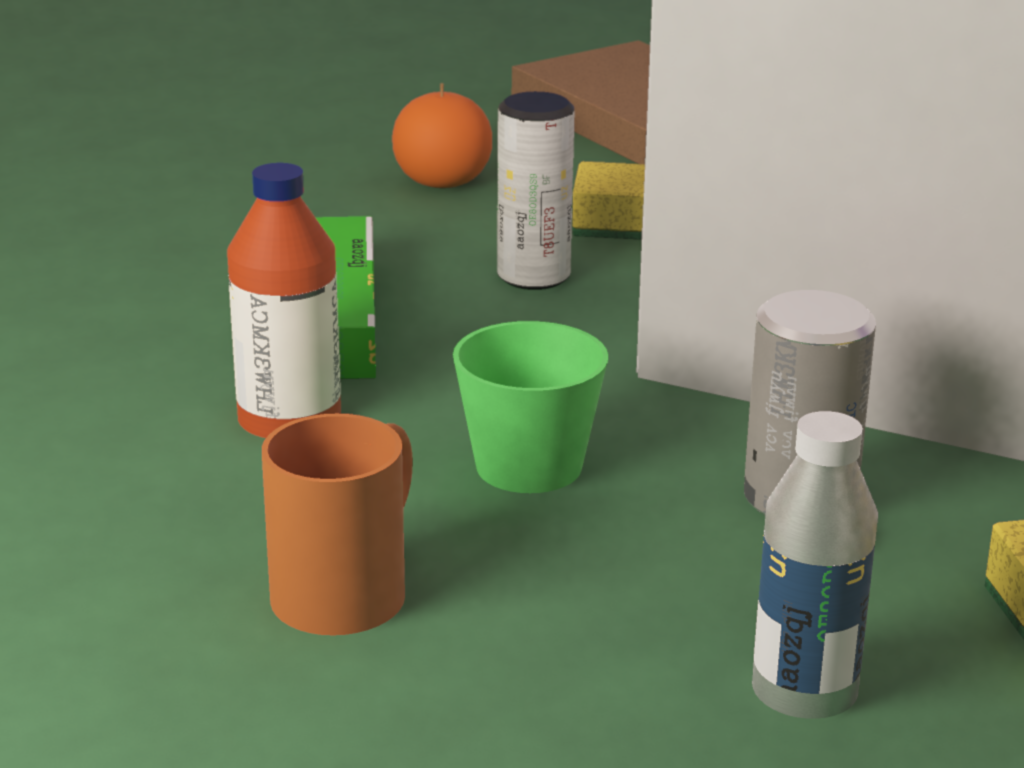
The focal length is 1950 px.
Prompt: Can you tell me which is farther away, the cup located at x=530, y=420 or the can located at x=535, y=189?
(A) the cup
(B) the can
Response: B

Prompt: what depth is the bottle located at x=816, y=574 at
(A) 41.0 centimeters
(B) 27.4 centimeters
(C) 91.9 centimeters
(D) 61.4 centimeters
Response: C

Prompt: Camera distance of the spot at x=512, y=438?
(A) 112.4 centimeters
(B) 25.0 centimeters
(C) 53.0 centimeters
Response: A

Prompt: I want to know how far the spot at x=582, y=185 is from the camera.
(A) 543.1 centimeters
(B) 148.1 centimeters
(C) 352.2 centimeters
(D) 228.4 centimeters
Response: B

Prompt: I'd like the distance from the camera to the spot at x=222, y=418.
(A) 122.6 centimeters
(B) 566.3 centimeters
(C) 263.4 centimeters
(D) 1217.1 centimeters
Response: A

